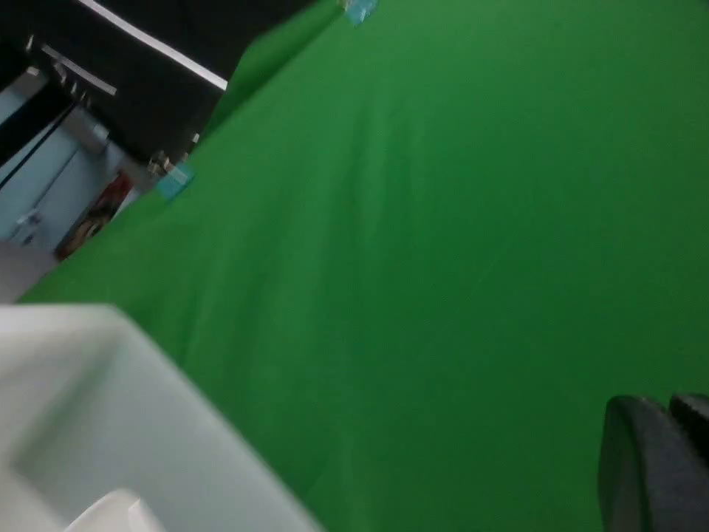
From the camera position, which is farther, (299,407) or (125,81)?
(125,81)

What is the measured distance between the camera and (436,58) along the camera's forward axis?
72.5 centimetres

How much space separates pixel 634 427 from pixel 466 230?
1.983 ft

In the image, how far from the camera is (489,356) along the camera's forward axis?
0.676m

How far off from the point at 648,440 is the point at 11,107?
1.209m

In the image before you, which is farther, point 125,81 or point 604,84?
point 125,81

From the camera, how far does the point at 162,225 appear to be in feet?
2.282

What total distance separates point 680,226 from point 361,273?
342 millimetres

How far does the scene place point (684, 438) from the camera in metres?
0.096

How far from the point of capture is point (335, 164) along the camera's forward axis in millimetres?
699

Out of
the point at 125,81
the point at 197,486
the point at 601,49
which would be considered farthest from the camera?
the point at 125,81

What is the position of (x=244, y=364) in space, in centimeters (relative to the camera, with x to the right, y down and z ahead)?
(-10.7, 9.7, 66.0)

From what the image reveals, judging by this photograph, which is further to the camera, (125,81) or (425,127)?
(125,81)

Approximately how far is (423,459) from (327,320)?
16.9cm

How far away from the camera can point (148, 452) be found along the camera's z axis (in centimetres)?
59.3

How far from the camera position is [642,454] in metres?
0.094

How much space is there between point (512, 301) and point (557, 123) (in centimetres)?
20.0

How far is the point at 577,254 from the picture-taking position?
0.689m

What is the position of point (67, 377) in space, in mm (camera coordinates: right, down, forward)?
(-229, 90, 553)

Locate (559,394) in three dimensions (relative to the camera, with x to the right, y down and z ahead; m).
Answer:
(0.210, 0.132, 0.671)

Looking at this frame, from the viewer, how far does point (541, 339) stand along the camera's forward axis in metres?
0.679

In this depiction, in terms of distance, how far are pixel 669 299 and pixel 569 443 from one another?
0.604 ft

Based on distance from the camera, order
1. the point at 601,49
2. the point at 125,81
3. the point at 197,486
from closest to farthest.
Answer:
1. the point at 197,486
2. the point at 601,49
3. the point at 125,81
